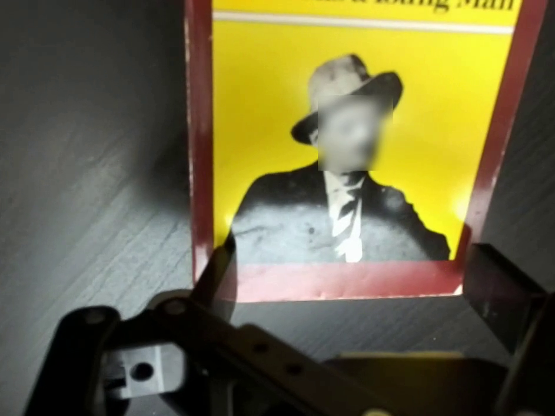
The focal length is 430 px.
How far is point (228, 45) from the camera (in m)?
0.12
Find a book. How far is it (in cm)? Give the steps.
Location: (354, 93)
Endpoints: (189, 150), (504, 150)
Apparent size = 504 - 189 = 315 px
True size ≈ 10.5 cm
Distance = focal length × true size / apparent size = 430 × 10.5 / 315 = 14.3 cm
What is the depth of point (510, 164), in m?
0.17
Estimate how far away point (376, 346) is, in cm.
20.1
